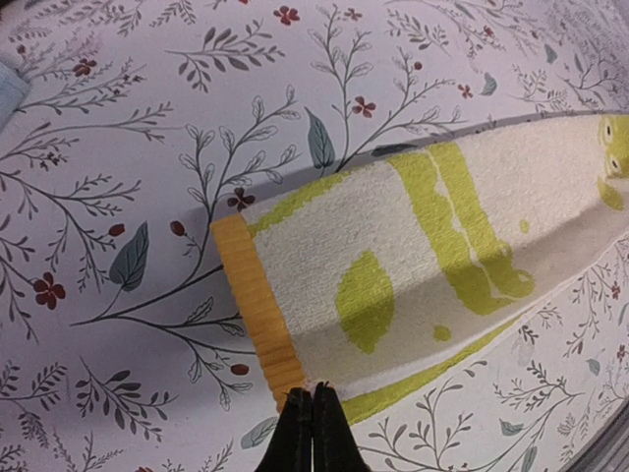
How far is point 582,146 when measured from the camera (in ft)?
0.708

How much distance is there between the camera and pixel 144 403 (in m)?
0.131

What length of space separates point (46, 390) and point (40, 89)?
0.167 m

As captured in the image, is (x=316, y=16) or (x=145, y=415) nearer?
(x=145, y=415)

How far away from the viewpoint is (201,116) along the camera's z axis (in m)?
0.159

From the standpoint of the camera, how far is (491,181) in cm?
18.0

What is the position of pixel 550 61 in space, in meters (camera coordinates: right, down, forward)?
(0.233, -0.165, 0.240)

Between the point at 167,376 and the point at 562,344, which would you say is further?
the point at 562,344

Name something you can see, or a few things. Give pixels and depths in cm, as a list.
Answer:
- orange ribbed hem (257,305): 13.3 cm

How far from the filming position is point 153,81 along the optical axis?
0.156 metres

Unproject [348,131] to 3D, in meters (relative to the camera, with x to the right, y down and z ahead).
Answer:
(0.020, -0.054, 0.175)

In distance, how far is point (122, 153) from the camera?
14.7 cm

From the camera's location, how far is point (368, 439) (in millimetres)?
150

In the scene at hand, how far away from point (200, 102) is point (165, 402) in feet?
0.493

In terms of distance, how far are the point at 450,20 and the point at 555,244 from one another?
18.6 centimetres

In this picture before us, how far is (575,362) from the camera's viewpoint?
0.190m

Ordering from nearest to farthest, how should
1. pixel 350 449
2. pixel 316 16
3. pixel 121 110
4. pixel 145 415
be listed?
pixel 350 449, pixel 145 415, pixel 121 110, pixel 316 16

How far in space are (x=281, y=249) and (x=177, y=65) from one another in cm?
11.8
